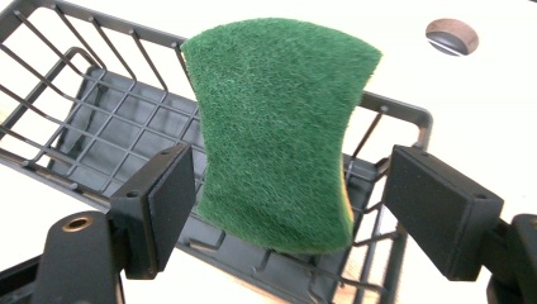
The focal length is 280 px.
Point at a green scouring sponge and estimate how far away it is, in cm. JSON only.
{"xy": [280, 71], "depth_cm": 10.3}
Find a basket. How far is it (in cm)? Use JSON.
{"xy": [99, 104], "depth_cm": 20.9}
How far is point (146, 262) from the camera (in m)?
0.067
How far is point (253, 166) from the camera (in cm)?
11.8
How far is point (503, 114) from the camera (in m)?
0.230
